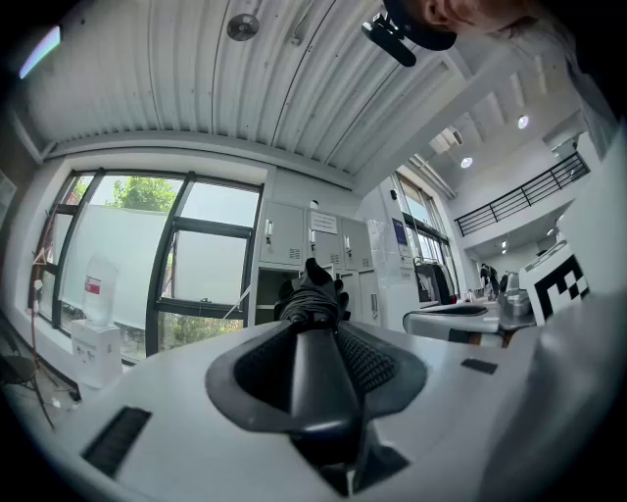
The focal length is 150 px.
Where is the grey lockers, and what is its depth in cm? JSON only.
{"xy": [293, 245], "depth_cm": 90.3}
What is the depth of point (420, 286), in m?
2.04
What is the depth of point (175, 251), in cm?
118.7
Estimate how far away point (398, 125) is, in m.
1.19
